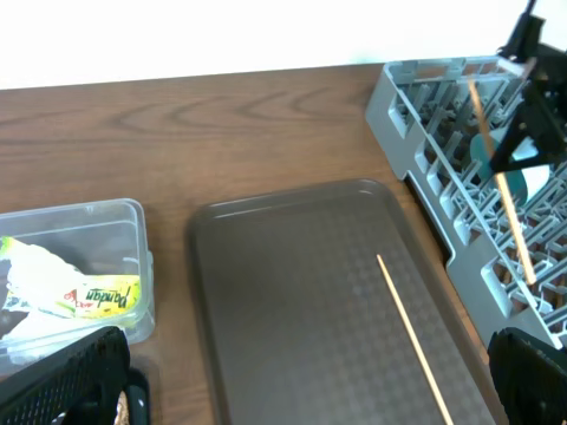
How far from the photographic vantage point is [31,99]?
61.9 cm

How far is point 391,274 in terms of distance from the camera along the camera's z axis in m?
0.49

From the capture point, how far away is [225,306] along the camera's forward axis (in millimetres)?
454

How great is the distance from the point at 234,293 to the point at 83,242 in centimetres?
17.9

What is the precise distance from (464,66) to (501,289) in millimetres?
411

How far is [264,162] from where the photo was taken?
58.9 centimetres

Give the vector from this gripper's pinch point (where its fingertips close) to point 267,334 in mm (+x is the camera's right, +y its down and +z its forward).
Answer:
(-24, 105, 345)

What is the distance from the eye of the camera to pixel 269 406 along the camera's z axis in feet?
1.30

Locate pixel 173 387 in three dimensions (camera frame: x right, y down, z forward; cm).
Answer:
(-11.3, 18.1, 40.3)

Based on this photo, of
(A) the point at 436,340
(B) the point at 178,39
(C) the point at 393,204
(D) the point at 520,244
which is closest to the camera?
(D) the point at 520,244

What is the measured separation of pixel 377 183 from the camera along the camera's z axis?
57.1 centimetres

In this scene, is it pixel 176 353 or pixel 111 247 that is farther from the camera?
pixel 111 247

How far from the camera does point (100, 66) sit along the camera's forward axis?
640 mm

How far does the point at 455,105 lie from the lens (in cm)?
67.4

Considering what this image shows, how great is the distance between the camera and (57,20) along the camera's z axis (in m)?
0.57

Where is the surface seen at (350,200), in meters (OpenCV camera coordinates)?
(0.099, -0.018, 0.558)

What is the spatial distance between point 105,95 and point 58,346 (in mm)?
414

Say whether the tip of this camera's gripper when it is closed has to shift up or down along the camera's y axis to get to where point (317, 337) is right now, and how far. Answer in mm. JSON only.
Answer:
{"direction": "down", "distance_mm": 110}

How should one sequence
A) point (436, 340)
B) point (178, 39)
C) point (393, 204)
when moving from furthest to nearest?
point (178, 39) → point (393, 204) → point (436, 340)

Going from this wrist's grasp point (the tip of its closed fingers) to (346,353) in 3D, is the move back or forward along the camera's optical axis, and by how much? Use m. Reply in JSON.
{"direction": "forward", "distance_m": 0.338}

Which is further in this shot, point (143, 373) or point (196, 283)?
point (196, 283)

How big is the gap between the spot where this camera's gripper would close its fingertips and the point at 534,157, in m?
0.34

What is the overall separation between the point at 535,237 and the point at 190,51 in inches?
24.05

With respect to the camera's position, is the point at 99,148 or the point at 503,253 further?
the point at 99,148

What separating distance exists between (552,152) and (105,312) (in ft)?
1.48

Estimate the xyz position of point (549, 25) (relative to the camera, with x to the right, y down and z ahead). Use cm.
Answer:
(59.1, -41.6, 80.0)

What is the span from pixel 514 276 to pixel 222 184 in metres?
0.39
